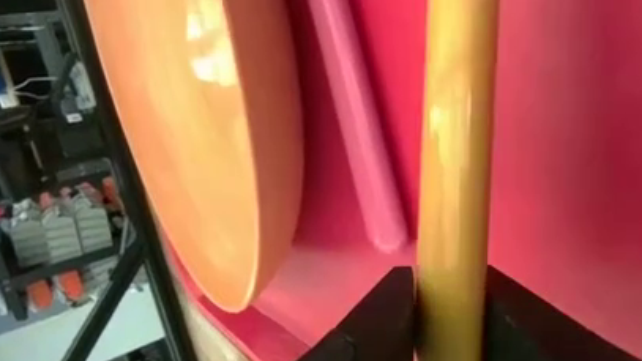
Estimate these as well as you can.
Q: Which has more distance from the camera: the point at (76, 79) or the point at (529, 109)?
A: the point at (76, 79)
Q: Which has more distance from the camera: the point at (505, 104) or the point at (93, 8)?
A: the point at (93, 8)
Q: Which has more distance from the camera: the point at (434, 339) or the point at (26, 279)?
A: the point at (26, 279)
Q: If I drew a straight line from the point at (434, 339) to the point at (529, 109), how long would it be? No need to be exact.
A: about 52 mm
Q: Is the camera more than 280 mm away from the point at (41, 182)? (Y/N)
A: Y
